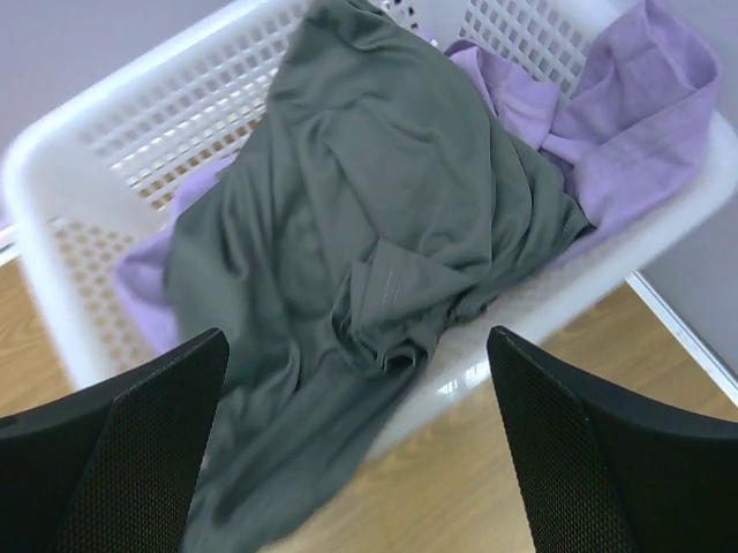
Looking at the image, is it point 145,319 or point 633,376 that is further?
point 633,376

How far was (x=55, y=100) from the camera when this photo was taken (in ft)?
1.036

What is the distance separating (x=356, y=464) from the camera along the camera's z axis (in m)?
0.199

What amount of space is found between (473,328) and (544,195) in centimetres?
10.0

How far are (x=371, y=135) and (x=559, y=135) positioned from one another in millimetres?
125

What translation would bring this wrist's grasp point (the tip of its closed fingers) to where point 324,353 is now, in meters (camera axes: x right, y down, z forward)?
(-0.025, 0.028, 0.144)

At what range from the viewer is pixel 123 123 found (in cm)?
28.4

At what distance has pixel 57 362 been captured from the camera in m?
0.335

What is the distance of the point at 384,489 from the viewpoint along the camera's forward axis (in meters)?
0.294

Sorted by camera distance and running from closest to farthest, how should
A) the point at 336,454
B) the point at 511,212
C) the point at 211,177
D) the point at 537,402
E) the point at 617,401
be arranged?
1. the point at 617,401
2. the point at 537,402
3. the point at 336,454
4. the point at 511,212
5. the point at 211,177

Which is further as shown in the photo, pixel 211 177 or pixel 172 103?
pixel 211 177

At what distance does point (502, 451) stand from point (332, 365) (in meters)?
0.125

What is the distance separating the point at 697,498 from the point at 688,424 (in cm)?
1.8

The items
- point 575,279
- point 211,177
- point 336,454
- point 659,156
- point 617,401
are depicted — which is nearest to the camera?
point 617,401

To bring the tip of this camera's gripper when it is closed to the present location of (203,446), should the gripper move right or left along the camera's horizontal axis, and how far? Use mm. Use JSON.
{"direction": "left", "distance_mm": 42}

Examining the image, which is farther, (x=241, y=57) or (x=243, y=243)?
(x=241, y=57)

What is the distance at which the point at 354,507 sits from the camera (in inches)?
11.52

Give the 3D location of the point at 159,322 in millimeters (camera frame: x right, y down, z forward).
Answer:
(-118, 24, 250)

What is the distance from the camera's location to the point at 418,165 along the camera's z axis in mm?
278

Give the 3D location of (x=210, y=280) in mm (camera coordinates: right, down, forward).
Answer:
(-90, 1, 253)

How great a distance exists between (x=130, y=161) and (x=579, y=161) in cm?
29.7

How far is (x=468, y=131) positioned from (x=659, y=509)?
9.61 inches

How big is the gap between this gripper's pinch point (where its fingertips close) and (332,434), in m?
0.085

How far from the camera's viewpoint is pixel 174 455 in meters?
0.110

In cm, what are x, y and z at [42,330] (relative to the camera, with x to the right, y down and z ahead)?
(-25.3, 3.9, 34.3)

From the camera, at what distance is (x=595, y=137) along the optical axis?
0.280 metres

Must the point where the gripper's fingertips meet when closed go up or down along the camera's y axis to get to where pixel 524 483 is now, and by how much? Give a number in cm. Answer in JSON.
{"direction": "down", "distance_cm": 3.3}
